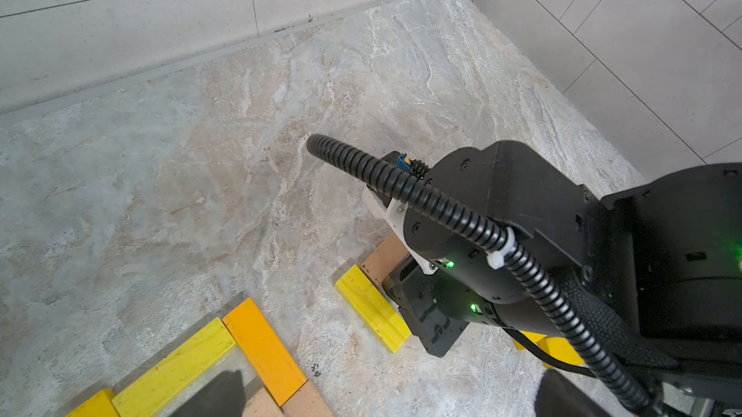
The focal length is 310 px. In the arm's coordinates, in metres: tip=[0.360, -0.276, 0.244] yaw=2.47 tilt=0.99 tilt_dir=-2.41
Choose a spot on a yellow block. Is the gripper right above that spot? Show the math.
Yellow block: at (142, 399)
Going straight down, the gripper lands at: (329, 382)
Offset right in the picture ≈ -0.147 m
Offset up in the picture ≈ -0.012 m
Picture right, in the arm's axes = (cos(yaw), sin(yaw)) = (cos(2.47), sin(2.47)) = (-0.783, 0.622)
Picture up, in the arm's axes = (-sin(yaw), cos(yaw)) = (-0.622, -0.783)
Move = offset right × picture right + offset up × picture up = -0.147 × (-0.783, 0.622) + (-0.012) × (-0.622, -0.783) = (0.123, -0.082) m
Target = tip + move = (0.360, -0.276) + (0.123, -0.082) = (0.483, -0.358) m
Distance to move = √(0.123² + (-0.082)²) = 0.148 m
Lined up (within 0.02 m)? 0.148 ≥ 0.02, so no
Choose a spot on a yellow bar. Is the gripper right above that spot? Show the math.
Yellow bar: at (382, 319)
Going straight down, the gripper lands at: (329, 382)
Offset right in the picture ≈ 0.047 m
Offset up in the picture ≈ 0.054 m
Picture right, in the arm's axes = (cos(yaw), sin(yaw)) = (cos(2.47), sin(2.47)) = (-0.783, 0.622)
Picture up, in the arm's axes = (-sin(yaw), cos(yaw)) = (-0.622, -0.783)
Move = offset right × picture right + offset up × picture up = 0.047 × (-0.783, 0.622) + 0.054 × (-0.622, -0.783) = (-0.070, -0.013) m
Target = tip + move = (0.360, -0.276) + (-0.070, -0.013) = (0.290, -0.289) m
Distance to move = √((-0.070)² + (-0.013)²) = 0.071 m
Lined up (within 0.02 m)? 0.071 ≥ 0.02, so no
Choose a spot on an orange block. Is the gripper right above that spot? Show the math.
Orange block: at (281, 374)
Going straight down, the gripper lands at: (329, 382)
Offset right in the picture ≈ -0.044 m
Offset up in the picture ≈ 0.006 m
Picture right, in the arm's axes = (cos(yaw), sin(yaw)) = (cos(2.47), sin(2.47)) = (-0.783, 0.622)
Picture up, in the arm's axes = (-sin(yaw), cos(yaw)) = (-0.622, -0.783)
Move = offset right × picture right + offset up × picture up = -0.044 × (-0.783, 0.622) + 0.006 × (-0.622, -0.783) = (0.031, -0.032) m
Target = tip + move = (0.360, -0.276) + (0.031, -0.032) = (0.391, -0.308) m
Distance to move = √(0.031² + (-0.032)²) = 0.045 m
Lined up (within 0.02 m)? 0.045 ≥ 0.02, so no
